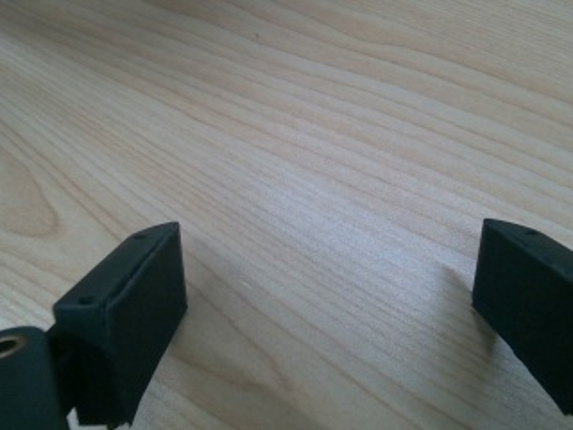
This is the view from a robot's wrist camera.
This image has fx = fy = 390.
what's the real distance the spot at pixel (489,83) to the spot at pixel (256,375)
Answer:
12.9 cm
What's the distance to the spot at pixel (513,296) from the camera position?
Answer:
7.5 cm
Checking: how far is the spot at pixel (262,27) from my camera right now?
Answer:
15.8 cm
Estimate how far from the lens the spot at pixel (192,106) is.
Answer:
13.8 cm
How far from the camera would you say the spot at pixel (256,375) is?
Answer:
9.3 cm
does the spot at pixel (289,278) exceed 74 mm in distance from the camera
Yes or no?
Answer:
yes
